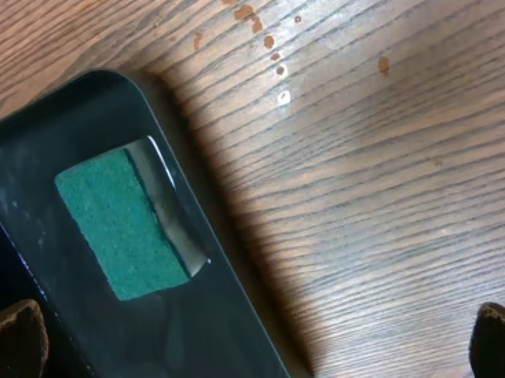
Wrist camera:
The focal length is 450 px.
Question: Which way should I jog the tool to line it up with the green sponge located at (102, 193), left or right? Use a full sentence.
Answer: Measured against the claw, the green sponge lies left.

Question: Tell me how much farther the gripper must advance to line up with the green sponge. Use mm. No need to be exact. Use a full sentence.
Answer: Along where the gripper points, the separation between its tips and the green sponge is 160 millimetres.

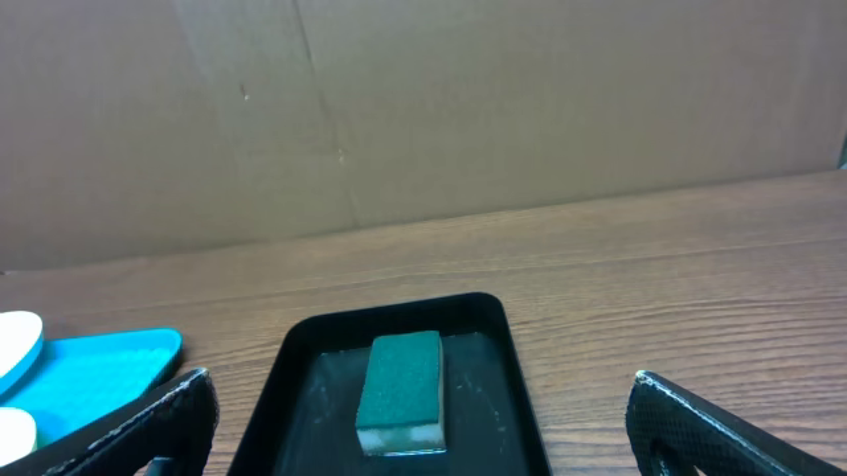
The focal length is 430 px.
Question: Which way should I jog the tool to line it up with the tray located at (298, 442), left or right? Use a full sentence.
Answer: Measured against the claw, the tray located at (298, 442) lies left.

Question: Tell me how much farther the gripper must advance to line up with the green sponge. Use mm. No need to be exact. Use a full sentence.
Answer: Along where the gripper points, the separation between its tips and the green sponge is 141 millimetres.

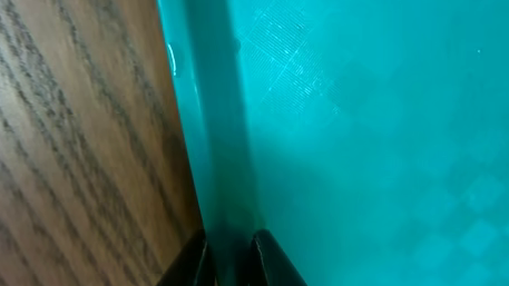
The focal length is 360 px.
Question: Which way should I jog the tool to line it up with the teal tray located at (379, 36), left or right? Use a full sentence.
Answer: Measured against the claw, the teal tray lies right.

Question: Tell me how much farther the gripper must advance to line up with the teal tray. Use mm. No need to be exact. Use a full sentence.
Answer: Along where the gripper points, the separation between its tips and the teal tray is 19 millimetres.

